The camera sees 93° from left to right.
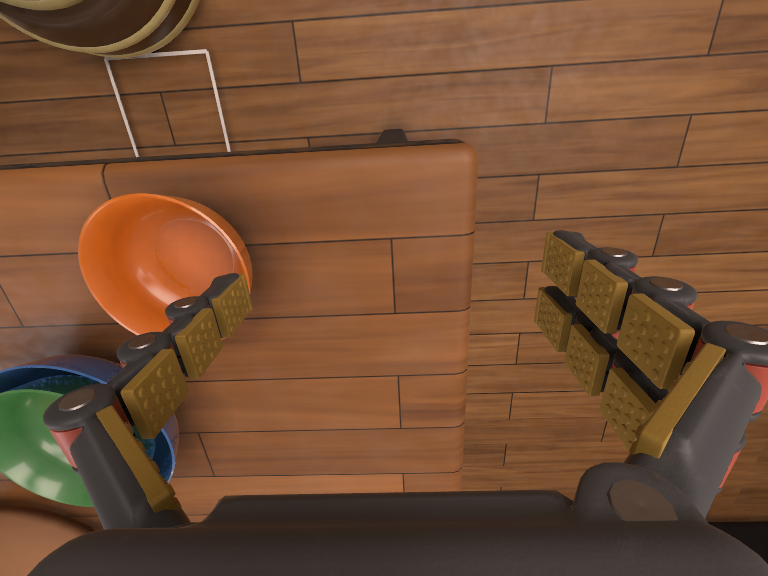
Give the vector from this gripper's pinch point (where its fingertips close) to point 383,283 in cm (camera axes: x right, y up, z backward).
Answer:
(-0.4, 0.2, -10.2)

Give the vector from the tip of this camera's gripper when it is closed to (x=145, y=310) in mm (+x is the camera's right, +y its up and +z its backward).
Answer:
(-170, -17, -87)

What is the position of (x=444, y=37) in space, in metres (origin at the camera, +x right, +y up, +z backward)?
(0.146, 0.606, -0.888)

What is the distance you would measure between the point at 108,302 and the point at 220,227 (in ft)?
0.33

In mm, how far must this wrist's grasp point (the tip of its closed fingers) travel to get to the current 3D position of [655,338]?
101

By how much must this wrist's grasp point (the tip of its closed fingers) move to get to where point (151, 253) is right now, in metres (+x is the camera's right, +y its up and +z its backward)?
(-0.167, 0.022, -0.089)

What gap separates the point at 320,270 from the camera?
0.880 feet

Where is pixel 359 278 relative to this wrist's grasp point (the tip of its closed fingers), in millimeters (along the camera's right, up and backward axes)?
(-22, 5, -101)

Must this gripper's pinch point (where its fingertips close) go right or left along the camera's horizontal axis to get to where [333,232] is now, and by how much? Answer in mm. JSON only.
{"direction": "left", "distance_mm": 39}

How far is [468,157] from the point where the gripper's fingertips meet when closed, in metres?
0.12

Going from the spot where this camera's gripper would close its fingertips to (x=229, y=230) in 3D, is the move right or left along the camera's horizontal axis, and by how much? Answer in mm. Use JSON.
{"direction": "left", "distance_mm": 98}

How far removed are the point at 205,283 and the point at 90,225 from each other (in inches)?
2.95

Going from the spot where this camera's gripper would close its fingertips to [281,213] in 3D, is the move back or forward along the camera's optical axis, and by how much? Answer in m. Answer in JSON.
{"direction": "forward", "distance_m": 0.082}

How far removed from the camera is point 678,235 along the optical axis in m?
1.08

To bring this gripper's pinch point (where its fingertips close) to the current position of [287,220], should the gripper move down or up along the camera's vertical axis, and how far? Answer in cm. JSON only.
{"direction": "up", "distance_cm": 4.5}

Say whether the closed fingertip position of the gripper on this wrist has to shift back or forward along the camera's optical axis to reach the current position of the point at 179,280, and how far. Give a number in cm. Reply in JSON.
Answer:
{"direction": "forward", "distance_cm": 9.8}

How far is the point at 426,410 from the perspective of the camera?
32.4 cm

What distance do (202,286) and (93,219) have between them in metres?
0.08

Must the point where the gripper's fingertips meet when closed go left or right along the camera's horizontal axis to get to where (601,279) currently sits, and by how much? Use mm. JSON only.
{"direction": "right", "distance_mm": 66}

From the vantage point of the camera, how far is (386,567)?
0.04 metres
